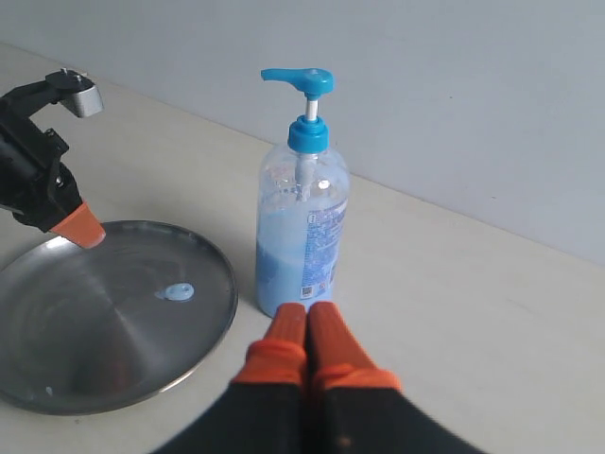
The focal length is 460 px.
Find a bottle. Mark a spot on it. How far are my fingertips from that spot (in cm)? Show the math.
Where the fingertips would meet: pixel (307, 339), depth ≈ 12.0 cm
Bottle: pixel (305, 180), depth ≈ 41.0 cm
Ahead = object depth − fingertip depth = 41.0 − 12.0 = 29.0 cm
Right of the fingertips ≈ 0.3 cm
Down from the fingertips ≈ -5.8 cm
Total distance = √(ahead² + right² + down²) = √(29.0² + 0.3² + (-5.8)²) = 29.6 cm
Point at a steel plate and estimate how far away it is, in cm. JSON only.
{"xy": [93, 340], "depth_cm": 46.4}
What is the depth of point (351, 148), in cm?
73.0
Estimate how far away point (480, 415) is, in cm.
43.1
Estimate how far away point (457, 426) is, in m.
0.421
